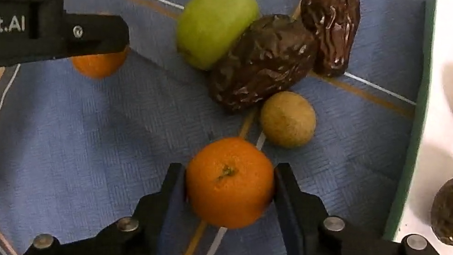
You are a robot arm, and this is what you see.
[request] Tell me if the small tan nut-like fruit @ (288, 115) is up or down from the wrinkled brown fruit @ (329, 6) in this photo.
[reply] down
[request] For a robot that picked up the round orange @ (229, 180), which way would it carry it to reach the wrinkled brown fruit @ (329, 6), left or right in the frame?
[reply] right
[request] left or right: which way does the round green fruit @ (214, 19) go to reach the small tan nut-like fruit @ (288, 115)?
[reply] right
[request] From what you can see, is the round orange @ (229, 180) narrow enough to fit between fingers opened to 2.5 inches?
[reply] yes
[request] Which way, up or down in the image, would the round green fruit @ (214, 19) have to slide to end up at the round orange @ (229, 180)?
[reply] down
[request] Given a maximum jaw aperture of 2 inches, is the small tan nut-like fruit @ (288, 115) too wide to be grasped between the jaws?
[reply] no
